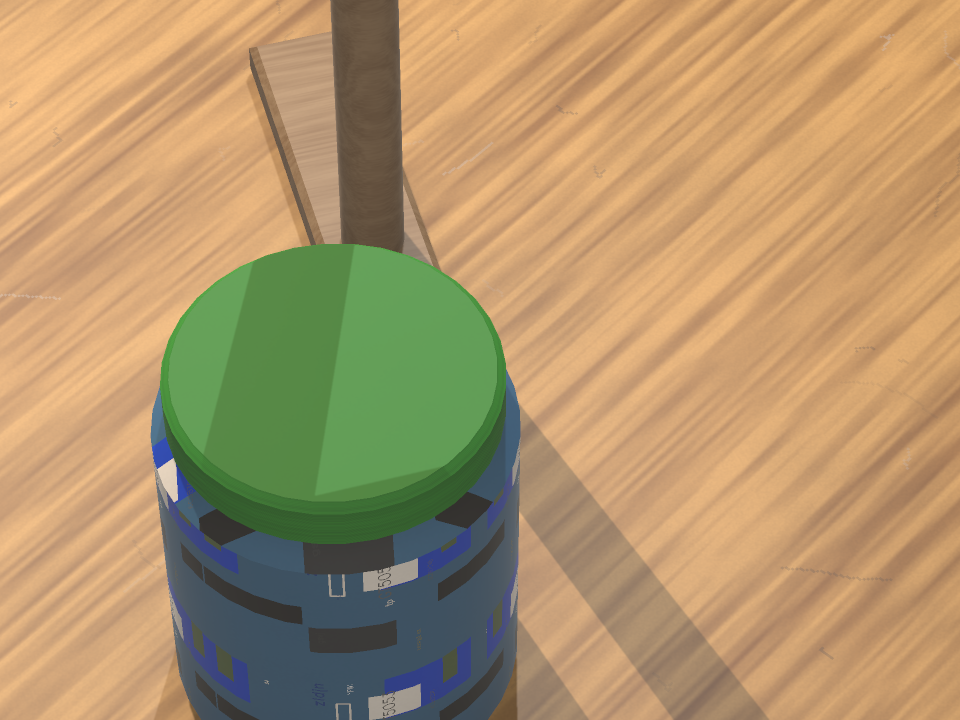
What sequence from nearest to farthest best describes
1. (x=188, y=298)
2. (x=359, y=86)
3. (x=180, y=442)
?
(x=180, y=442) → (x=359, y=86) → (x=188, y=298)

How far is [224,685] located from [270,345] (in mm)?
90

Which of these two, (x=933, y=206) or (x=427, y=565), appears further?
(x=933, y=206)

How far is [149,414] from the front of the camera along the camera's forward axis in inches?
36.44

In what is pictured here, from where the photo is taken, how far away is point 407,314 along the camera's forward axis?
0.80 metres

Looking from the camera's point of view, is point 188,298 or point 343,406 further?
point 188,298

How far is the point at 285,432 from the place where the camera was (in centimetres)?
77.8

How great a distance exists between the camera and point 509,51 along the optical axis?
3.308 ft

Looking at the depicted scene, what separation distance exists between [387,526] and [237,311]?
6.5cm

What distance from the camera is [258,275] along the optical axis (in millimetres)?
807

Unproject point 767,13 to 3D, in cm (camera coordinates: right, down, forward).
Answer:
(8.3, -10.1, 101.8)

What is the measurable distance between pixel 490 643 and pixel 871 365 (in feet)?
0.52

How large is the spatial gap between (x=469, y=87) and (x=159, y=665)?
21.2cm

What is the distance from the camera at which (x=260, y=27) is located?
1014mm

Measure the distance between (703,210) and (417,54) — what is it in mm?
100

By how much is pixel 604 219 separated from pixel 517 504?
0.17m

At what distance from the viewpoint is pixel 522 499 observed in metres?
0.91

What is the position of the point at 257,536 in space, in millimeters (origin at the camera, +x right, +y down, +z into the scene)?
(-50, 39, 780)

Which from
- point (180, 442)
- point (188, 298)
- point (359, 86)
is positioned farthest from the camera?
point (188, 298)

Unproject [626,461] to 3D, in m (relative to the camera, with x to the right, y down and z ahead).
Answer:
(0.038, 0.027, 0.916)

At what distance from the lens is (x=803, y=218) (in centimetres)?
96.9

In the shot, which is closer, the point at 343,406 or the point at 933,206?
the point at 343,406

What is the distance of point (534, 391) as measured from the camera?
0.93 metres
